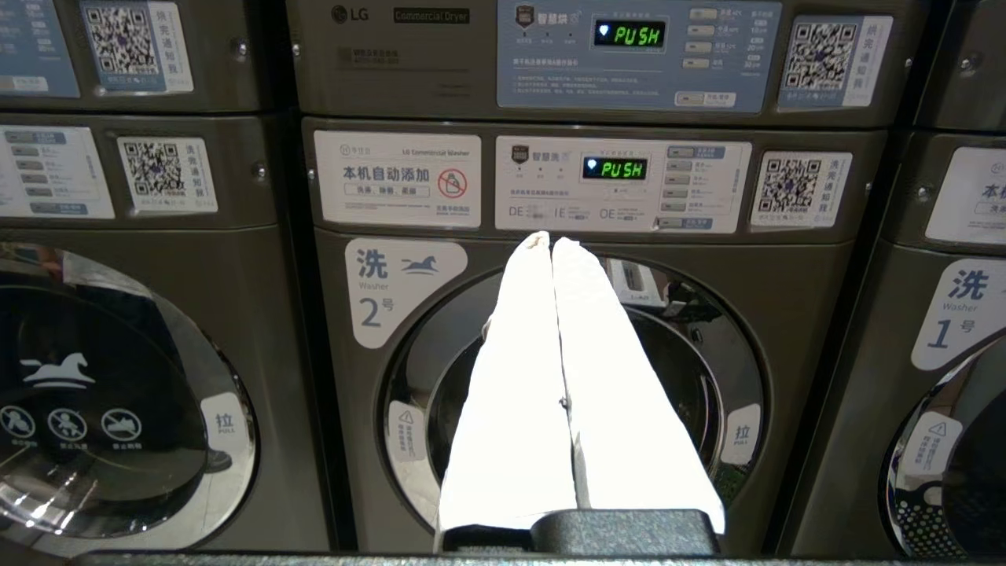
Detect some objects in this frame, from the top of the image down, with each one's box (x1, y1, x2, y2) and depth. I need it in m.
1. dark gray washing machine: [0, 0, 292, 113], 0.547 m
2. dark gray washing machine: [287, 0, 929, 127], 0.535 m
3. dark gray washing machine: [780, 0, 1006, 559], 0.708 m
4. dark gray washing machine: [0, 113, 330, 564], 0.725 m
5. dark gray washing machine: [304, 118, 886, 553], 0.618 m

